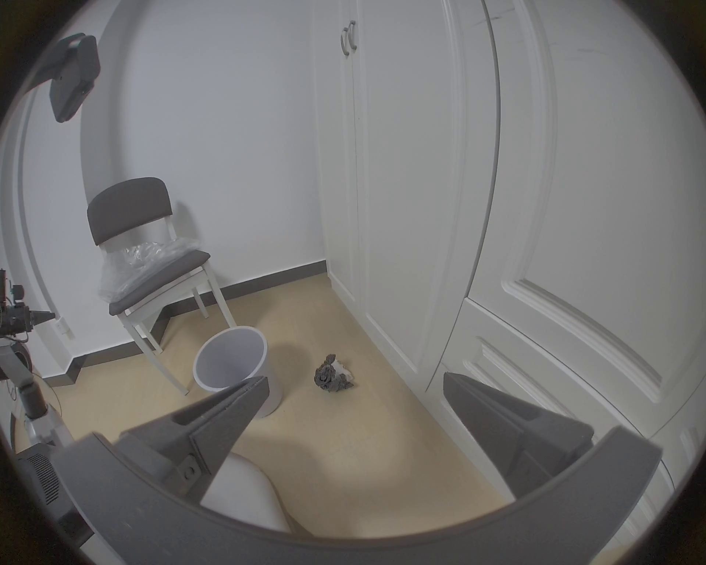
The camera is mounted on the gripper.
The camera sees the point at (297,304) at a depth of 1027 millimeters.
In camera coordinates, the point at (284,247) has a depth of 1105 millimeters.
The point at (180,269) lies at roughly 480 millimeters from the camera.
